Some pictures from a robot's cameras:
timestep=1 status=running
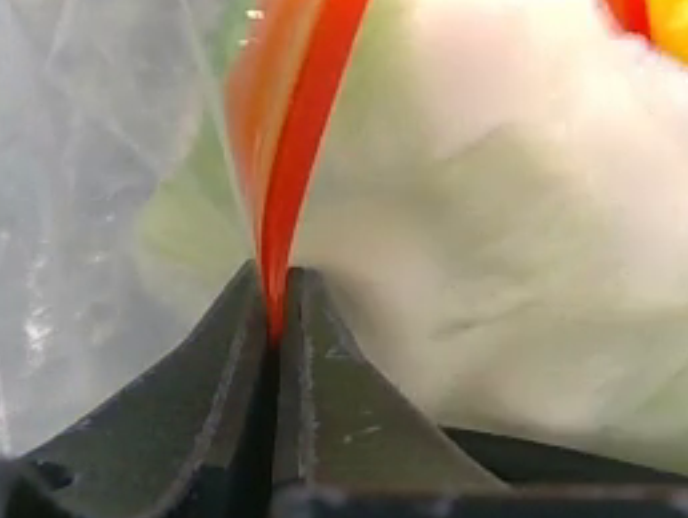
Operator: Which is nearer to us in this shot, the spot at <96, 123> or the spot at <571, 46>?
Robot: The spot at <571, 46>.
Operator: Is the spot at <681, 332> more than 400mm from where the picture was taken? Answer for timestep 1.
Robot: Nope.
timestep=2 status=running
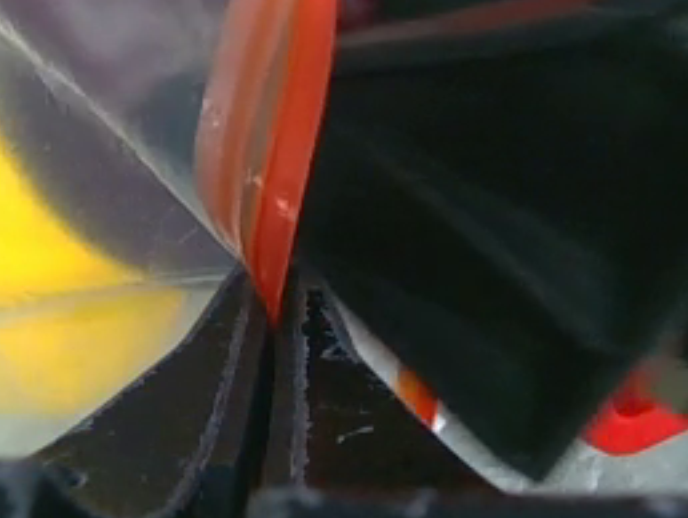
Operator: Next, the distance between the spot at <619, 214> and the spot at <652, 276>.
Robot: 8mm.
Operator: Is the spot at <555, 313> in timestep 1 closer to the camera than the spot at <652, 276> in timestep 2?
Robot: Nope.
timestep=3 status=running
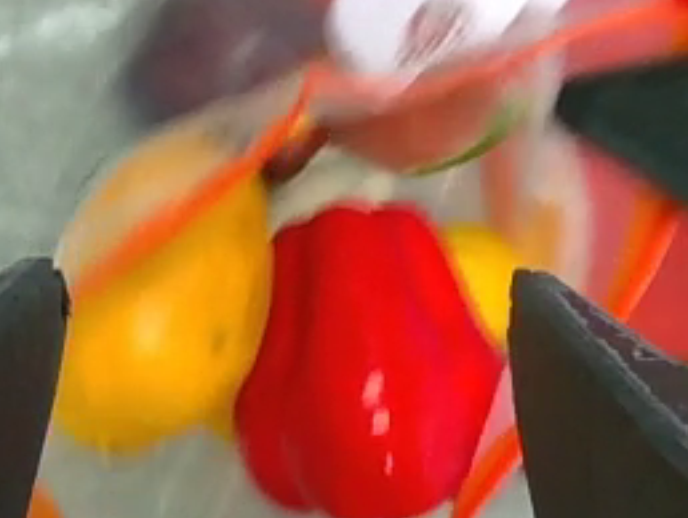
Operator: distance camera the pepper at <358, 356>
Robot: 250mm.
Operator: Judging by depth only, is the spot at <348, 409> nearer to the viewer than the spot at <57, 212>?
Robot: Yep.
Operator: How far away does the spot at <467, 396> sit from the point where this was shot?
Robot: 256mm.
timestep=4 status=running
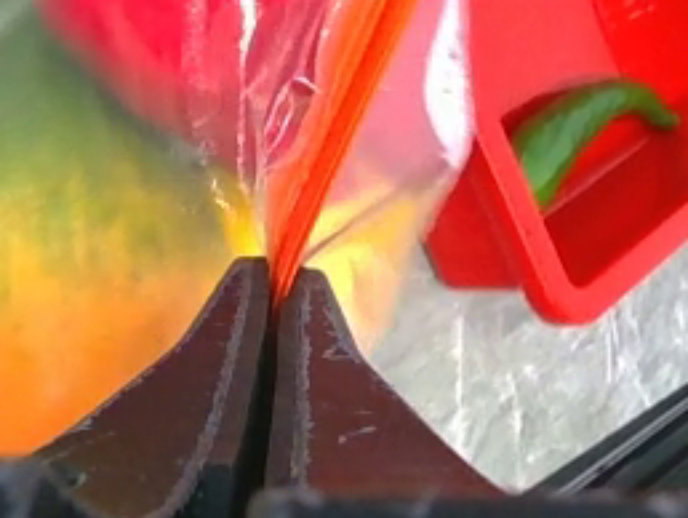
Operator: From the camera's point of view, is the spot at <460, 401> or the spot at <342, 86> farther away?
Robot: The spot at <460, 401>.
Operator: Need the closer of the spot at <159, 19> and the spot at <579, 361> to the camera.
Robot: The spot at <159, 19>.
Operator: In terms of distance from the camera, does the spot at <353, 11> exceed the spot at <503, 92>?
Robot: Nope.
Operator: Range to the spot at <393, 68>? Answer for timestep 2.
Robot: 134mm.
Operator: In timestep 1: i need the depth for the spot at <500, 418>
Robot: 159mm.
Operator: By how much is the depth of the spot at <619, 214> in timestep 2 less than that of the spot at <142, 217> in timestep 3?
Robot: 128mm.
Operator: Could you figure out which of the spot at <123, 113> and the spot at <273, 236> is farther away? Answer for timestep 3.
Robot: The spot at <123, 113>.
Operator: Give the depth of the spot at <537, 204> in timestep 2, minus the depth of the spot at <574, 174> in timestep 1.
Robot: -20mm.
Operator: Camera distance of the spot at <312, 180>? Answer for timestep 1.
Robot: 155mm.
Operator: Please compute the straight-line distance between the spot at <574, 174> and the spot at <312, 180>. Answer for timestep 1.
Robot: 39mm.
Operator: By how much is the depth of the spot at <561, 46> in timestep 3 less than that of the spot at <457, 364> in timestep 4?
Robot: 231mm.
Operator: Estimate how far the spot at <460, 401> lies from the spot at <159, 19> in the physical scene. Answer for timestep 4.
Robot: 327mm.
